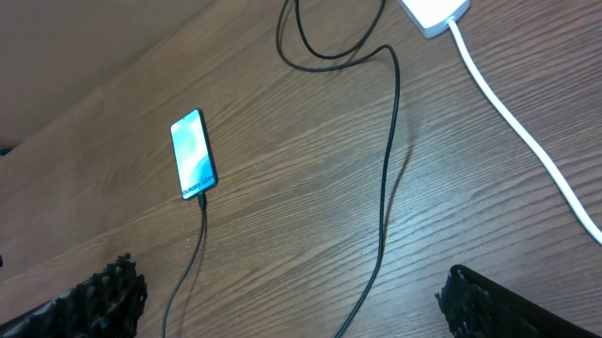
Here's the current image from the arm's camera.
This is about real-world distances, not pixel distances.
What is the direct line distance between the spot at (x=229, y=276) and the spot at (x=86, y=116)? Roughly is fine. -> 586 mm
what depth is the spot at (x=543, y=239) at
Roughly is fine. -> 306 mm
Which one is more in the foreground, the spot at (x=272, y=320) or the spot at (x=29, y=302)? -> The spot at (x=272, y=320)
